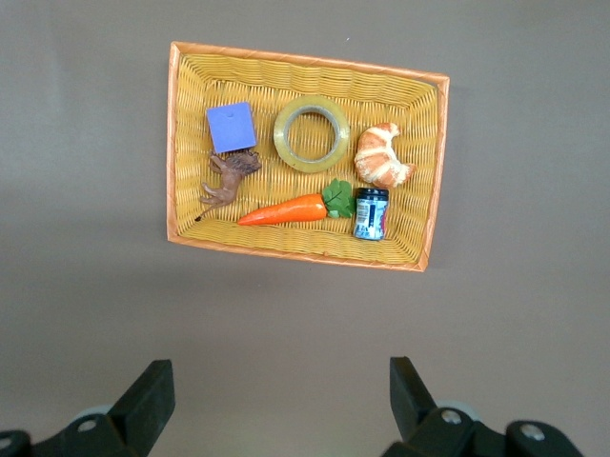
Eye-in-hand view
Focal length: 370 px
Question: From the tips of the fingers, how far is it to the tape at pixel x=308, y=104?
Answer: 44.6 centimeters

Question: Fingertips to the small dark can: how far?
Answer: 42.1 centimeters

